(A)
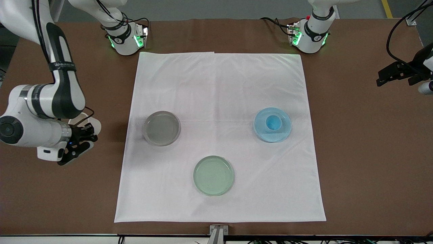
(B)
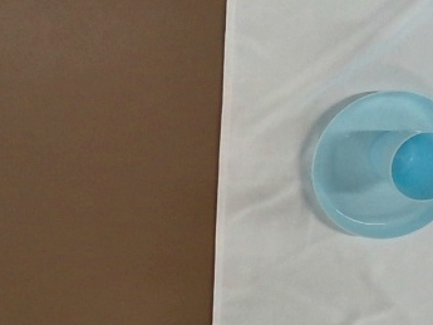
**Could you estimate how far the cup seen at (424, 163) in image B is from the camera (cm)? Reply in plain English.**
About 58.2 centimetres.

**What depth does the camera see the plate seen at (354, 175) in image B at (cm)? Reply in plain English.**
Somewhere near 62.1 centimetres.

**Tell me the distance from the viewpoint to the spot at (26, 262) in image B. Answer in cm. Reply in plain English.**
Looks like 62.0 centimetres.

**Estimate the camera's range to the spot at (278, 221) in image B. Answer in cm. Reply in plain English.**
63.2 centimetres or so.

